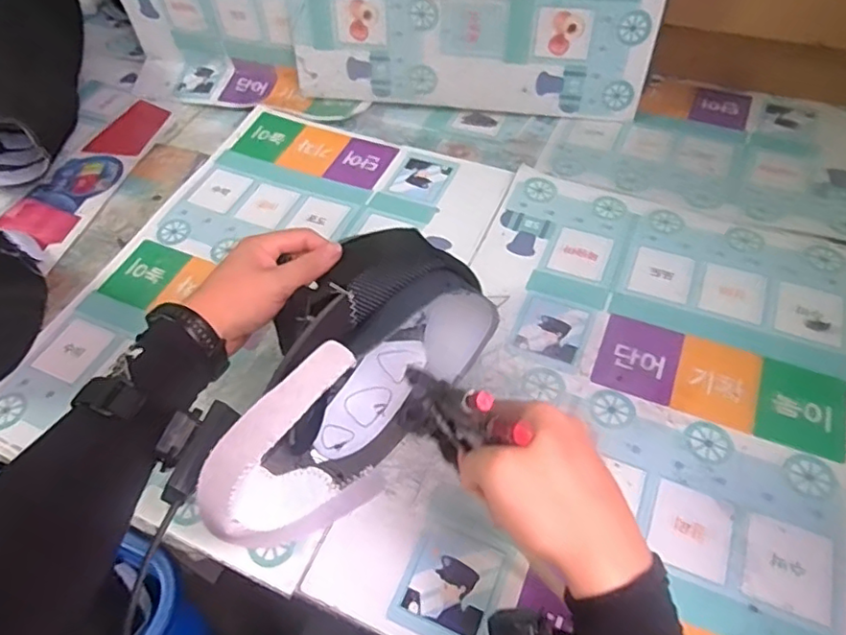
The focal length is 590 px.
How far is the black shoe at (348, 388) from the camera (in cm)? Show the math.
Opposite edges: (441, 249), (226, 540)
Actual size across the line of sight ≈ 28.9 cm
Size in the image = √((441 − 226)² + (540 − 249)²) = 362 px
Distance = focal length × actual size / size in the image = 590 × 28.9 / 362 = 47.1 cm
